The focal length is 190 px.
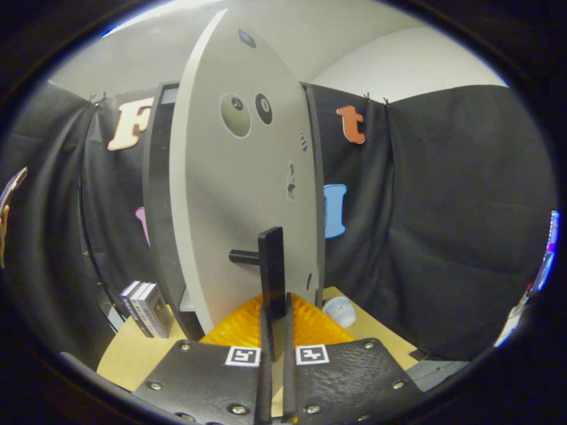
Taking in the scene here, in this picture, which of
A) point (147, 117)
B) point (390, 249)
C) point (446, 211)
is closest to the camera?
point (147, 117)

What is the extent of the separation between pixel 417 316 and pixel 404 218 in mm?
568

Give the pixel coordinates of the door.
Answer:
(240, 195)

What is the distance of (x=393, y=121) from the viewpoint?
70.5 centimetres

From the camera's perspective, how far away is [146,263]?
0.43m

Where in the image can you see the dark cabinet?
(160,206)

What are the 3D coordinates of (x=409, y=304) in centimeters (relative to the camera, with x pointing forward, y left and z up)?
(68.7, -61.1, -49.9)

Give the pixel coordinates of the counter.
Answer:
(134, 354)

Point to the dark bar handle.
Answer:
(271, 277)

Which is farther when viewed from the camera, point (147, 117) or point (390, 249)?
point (390, 249)

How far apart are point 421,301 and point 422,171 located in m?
0.67

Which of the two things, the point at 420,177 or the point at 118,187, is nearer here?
the point at 118,187

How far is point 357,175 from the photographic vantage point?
68.9cm

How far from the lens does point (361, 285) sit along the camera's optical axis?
2.573 ft

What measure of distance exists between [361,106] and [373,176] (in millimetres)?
361

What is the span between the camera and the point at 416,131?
0.62 metres

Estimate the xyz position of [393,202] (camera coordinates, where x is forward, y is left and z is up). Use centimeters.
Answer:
(79.1, -50.7, 5.6)

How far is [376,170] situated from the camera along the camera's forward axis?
69.7cm

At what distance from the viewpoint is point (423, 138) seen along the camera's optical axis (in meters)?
0.59

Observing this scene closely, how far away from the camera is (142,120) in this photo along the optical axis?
348 millimetres

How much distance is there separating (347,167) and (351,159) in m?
0.04
